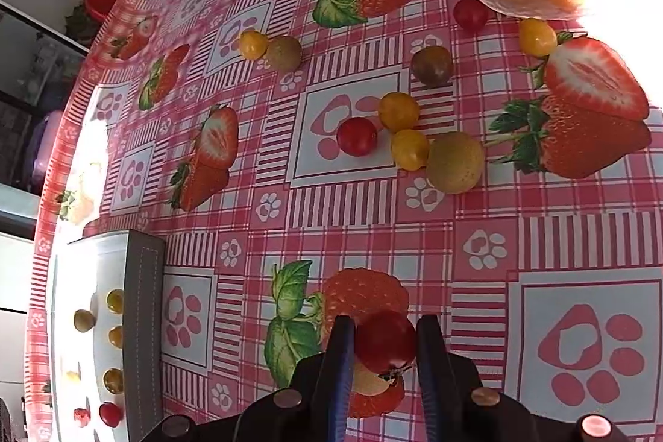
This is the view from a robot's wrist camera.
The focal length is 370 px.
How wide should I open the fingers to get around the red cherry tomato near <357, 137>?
2.2 centimeters.
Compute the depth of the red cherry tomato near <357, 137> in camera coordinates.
18.5 centimeters.
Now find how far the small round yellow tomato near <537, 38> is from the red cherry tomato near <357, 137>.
10.8 centimeters.
